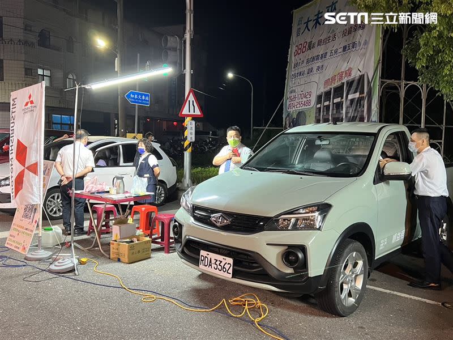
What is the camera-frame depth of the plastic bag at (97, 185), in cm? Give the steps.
Opposite edges: (84, 186), (108, 186)
Real span parallel to the image plane ≈ 36.4 cm
Span in the image = 108 - 84 = 24 px
Focal length ≈ 410 px
Distance from the camera = focal length × real span / span in the image = 410 × 36.4 / 24 = 621.8 cm
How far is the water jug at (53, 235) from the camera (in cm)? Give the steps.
Opposite edges: (41, 236), (63, 236)
Real span parallel to the image plane ≈ 31.4 cm
Span in the image = 63 - 41 = 22 px
Distance from the camera = focal length × real span / span in the image = 410 × 31.4 / 22 = 585.2 cm
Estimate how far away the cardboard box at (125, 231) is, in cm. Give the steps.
Opposite edges: (112, 233), (136, 229)
Real span parallel to the image plane ≈ 33.5 cm
Span in the image = √((136 - 112)² + (233 - 229)²) = 24 px
Distance from the camera = focal length × real span / span in the image = 410 × 33.5 / 24 = 572.3 cm
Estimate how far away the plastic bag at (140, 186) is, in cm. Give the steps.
Opposite edges: (137, 175), (137, 195)
Real span parallel to the image plane ≈ 29.0 cm
Span in the image = 195 - 175 = 20 px
Distance from the camera = focal length × real span / span in the image = 410 × 29.0 / 20 = 594.5 cm
